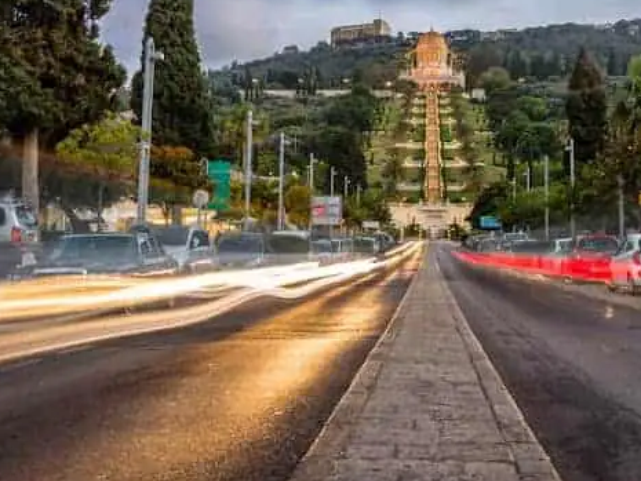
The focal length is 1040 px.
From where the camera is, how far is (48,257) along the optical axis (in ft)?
83.1

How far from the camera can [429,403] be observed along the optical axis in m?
8.08

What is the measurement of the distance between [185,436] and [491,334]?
934 centimetres

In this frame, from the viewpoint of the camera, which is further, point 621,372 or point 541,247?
point 541,247

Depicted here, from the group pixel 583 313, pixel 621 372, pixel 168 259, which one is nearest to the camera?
pixel 621 372

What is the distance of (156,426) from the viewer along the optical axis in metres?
7.50

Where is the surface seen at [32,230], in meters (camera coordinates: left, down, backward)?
(8.23, -0.33, -30.94)

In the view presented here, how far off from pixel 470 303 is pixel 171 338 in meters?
10.7

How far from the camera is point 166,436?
7.10 m

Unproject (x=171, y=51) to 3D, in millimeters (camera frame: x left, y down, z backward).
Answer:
(8547, -10912, -60218)

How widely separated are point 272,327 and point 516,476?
11795mm

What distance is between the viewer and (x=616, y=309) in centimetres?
2158

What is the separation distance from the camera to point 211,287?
91.9ft

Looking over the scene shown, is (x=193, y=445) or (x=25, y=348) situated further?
(x=25, y=348)

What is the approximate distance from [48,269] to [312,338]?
11142mm

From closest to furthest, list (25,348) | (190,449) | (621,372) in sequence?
(190,449) < (621,372) < (25,348)

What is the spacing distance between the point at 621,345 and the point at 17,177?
1199 inches

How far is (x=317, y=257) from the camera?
165 feet

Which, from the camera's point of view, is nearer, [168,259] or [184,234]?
[168,259]

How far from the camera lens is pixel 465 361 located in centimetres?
1097

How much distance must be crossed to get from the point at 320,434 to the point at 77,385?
13.0 ft

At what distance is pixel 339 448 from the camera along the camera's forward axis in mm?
6164

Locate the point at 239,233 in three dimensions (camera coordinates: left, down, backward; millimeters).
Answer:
(3050, -291, -40037)
